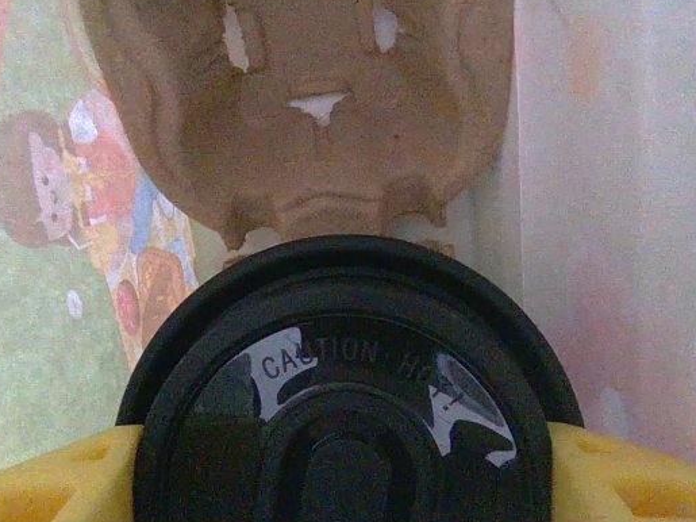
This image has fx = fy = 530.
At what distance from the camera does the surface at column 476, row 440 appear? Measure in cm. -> 8.0 centimetres
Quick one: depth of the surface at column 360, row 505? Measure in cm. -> 8.2 centimetres
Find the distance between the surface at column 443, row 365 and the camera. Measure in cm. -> 8.1 centimetres
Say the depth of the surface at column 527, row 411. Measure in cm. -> 8.1 centimetres
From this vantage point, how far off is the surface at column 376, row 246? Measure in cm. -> 8.8 centimetres
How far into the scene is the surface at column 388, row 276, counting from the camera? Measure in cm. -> 8.8 centimetres
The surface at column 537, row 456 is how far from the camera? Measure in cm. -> 8.0 centimetres
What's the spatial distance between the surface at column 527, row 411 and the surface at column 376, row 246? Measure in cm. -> 3.5 centimetres
